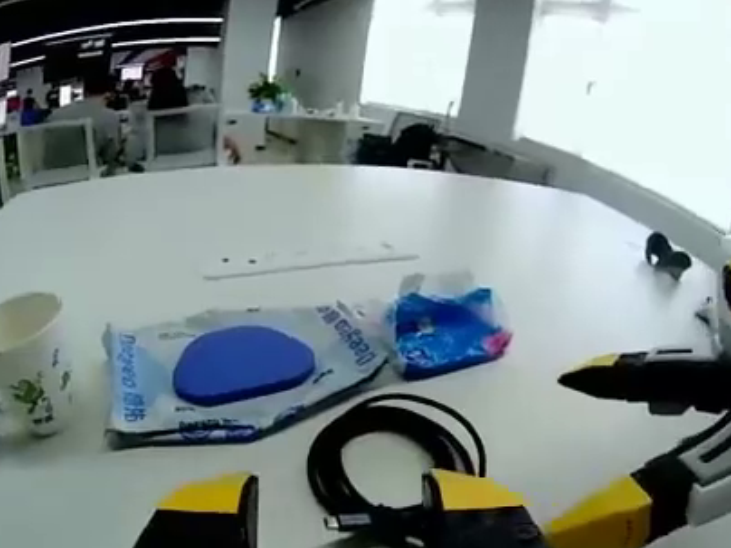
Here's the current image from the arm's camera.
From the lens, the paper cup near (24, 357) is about 152 mm away.
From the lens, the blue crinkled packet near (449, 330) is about 361 mm away.
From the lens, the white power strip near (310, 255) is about 493 mm away.
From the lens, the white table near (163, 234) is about 495 mm away.
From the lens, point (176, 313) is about 334 mm away.
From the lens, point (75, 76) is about 2041 mm away.
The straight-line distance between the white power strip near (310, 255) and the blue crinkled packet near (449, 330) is 216 mm.
